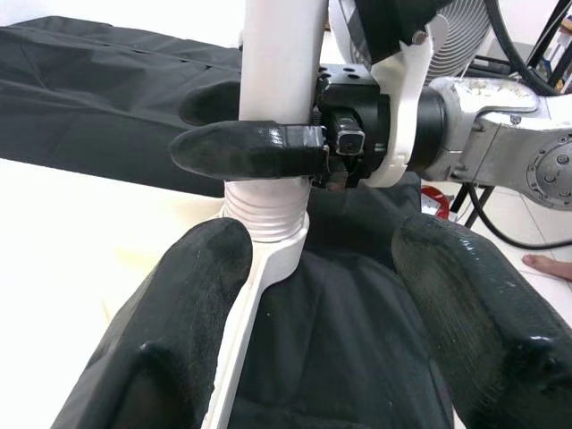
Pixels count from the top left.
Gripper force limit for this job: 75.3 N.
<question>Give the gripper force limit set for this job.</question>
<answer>75.3 N</answer>
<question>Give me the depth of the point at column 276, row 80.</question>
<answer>Roughly 6.4 in.</answer>
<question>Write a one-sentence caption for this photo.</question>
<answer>A robot arm's black gripper fingers hold a white cylinder with a ridged lower end above a black cloth.</answer>
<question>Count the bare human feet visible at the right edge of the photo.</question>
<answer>One</answer>
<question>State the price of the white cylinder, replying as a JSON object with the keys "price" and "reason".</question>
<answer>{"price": null, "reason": "The photo can't show what the cylinder cost."}</answer>
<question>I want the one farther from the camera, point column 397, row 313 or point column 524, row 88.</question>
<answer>Point column 397, row 313, by depth.</answer>
